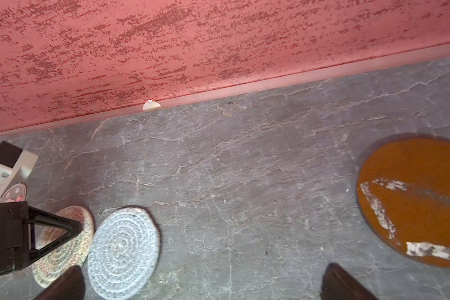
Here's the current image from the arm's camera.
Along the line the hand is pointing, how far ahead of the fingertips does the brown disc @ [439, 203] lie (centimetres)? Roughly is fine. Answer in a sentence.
To be level with the brown disc @ [439, 203], the gripper must still advance 10cm.
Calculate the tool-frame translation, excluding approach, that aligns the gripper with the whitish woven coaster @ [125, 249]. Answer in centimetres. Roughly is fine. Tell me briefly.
Move 9cm left and 17cm down.
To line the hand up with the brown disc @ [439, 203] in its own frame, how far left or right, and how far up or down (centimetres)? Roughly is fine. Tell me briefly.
It's 21cm right and 5cm down.
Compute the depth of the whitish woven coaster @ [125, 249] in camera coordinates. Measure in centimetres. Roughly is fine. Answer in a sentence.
From where the picture was taken, the whitish woven coaster @ [125, 249] is about 32cm away.
